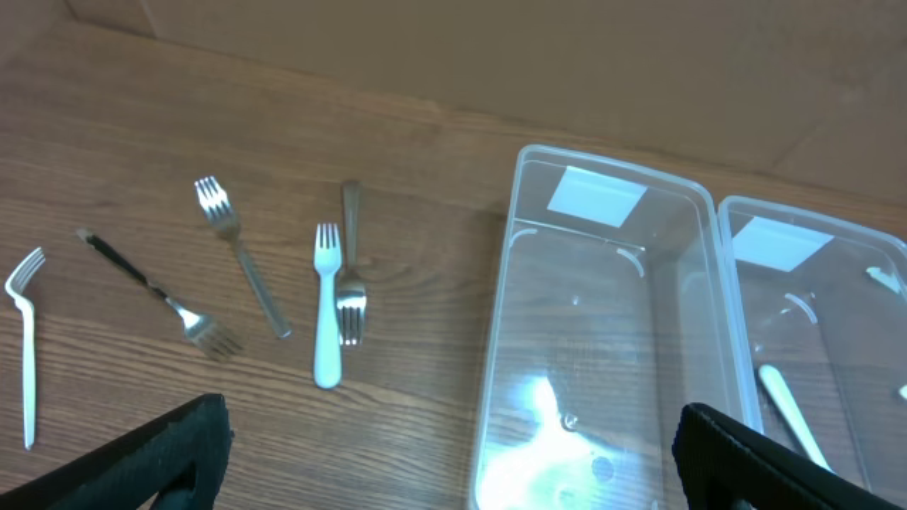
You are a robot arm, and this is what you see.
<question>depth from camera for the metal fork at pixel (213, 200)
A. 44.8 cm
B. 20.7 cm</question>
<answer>A</answer>
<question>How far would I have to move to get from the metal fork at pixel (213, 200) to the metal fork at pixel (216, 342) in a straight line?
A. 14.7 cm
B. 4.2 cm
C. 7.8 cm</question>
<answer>A</answer>
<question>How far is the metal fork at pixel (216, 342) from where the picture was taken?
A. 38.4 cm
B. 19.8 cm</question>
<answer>A</answer>
